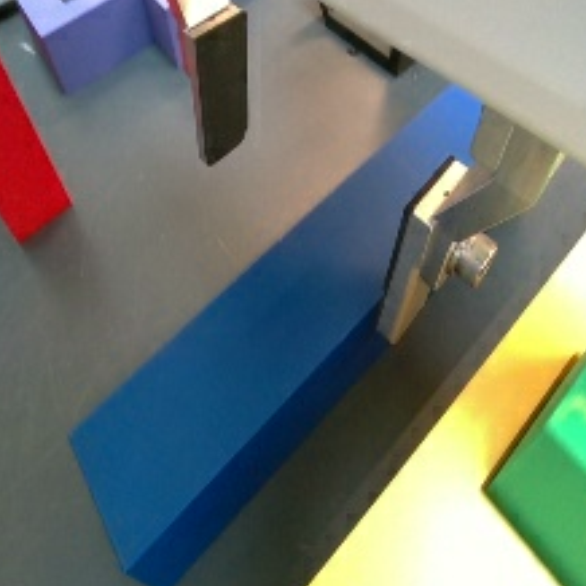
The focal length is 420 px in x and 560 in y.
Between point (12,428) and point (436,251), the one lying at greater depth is point (12,428).
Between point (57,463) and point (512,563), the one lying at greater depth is point (57,463).
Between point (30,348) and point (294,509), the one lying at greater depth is point (30,348).
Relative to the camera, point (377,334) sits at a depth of 15.5 centimetres.
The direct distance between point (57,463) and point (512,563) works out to 15.1 centimetres.
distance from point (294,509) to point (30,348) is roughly 12.5 centimetres
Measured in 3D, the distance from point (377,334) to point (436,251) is 4.2 centimetres.
